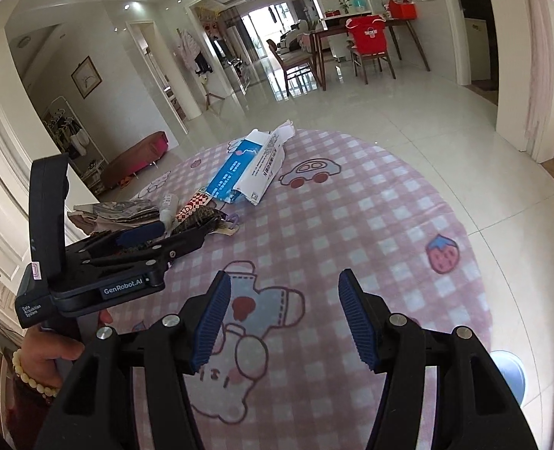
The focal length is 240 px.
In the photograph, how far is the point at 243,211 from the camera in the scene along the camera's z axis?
23.6 cm

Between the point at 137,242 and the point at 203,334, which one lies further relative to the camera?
the point at 137,242

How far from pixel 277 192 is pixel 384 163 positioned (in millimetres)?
109

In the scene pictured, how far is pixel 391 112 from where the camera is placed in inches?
61.83

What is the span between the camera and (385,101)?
1.721 meters

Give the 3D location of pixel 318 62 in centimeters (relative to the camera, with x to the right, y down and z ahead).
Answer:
(47.3, -187.8, 226.1)

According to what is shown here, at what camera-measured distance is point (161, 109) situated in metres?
2.480

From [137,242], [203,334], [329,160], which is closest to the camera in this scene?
[203,334]

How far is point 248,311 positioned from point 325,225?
89 mm

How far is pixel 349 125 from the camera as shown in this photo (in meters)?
1.626

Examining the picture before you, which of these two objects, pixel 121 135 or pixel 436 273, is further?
pixel 121 135

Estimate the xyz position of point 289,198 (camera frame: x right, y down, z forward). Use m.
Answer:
(0.012, -0.025, 0.223)

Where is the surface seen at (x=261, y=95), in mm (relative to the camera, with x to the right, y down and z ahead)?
(-229, -1840, 3038)

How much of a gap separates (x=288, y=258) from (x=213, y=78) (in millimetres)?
4304

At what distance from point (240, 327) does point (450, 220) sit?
172 mm

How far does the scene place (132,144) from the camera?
8.728 ft

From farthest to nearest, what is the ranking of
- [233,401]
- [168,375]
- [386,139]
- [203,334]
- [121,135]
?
[121,135] → [386,139] → [233,401] → [203,334] → [168,375]

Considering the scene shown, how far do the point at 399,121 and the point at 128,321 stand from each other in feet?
6.019

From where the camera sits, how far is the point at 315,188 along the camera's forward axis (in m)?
0.220

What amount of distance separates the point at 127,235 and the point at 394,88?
2.520m

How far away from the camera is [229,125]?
8.400 ft

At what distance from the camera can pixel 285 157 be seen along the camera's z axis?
0.275 m

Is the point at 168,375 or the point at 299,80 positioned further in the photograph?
the point at 299,80
